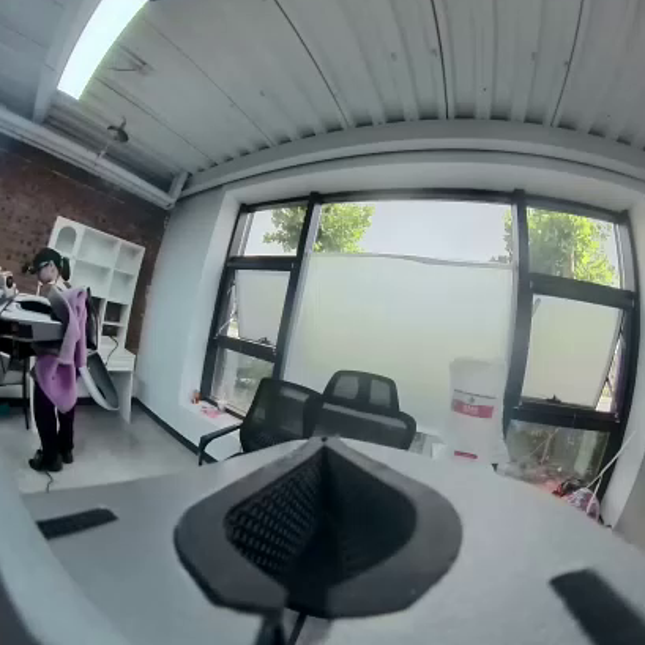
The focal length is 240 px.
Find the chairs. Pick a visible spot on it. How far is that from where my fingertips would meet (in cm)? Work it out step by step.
Where the fingertips would meet: pixel (309, 433), depth ~ 10.7 cm
Chairs: pixel (330, 406), depth ~ 108.3 cm
Ahead = object depth - fingertip depth = 108.3 - 10.7 = 97.6 cm
Right of the fingertips ~ 3.5 cm
Down from the fingertips ~ 34.6 cm
Distance = sqrt(ahead**2 + right**2 + down**2) = sqrt(97.6**2 + 3.5**2 + 34.6**2) = 103.6 cm
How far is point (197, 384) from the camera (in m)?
2.252
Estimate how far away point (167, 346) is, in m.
2.243
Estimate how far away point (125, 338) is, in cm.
217.3
